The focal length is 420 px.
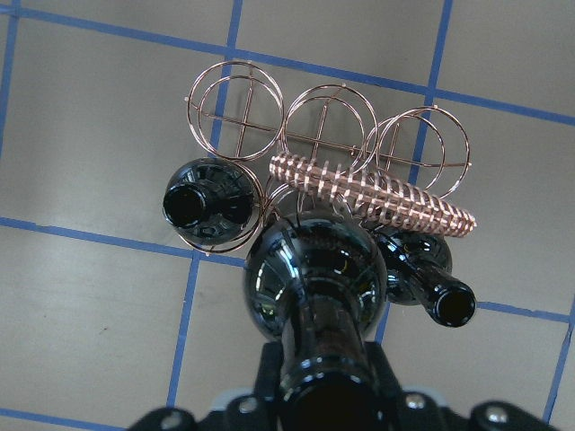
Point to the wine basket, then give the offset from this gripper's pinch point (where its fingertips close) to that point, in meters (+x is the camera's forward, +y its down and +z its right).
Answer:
(373, 193), offset (0.010, -0.068, 0.022)

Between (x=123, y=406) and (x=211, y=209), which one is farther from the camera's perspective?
(x=123, y=406)

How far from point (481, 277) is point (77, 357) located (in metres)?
0.502

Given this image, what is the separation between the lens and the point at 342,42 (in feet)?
1.552

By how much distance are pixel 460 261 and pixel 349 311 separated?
39.0 centimetres

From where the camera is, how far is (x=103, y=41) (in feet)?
1.526

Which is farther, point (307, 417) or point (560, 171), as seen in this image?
point (560, 171)

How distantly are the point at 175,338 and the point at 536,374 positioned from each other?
45.6 centimetres

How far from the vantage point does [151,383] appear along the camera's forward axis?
20.09 inches

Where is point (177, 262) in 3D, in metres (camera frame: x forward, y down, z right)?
(0.495, 0.060, -0.138)

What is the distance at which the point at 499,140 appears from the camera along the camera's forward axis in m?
0.491

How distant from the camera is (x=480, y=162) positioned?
0.493m

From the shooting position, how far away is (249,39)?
470mm

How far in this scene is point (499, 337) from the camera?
0.517 metres

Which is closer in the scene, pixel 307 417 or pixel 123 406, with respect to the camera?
pixel 307 417

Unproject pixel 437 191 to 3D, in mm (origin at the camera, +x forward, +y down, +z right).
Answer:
(495, -25, 172)

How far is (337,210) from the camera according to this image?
249 millimetres

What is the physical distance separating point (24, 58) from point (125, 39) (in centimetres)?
11.6
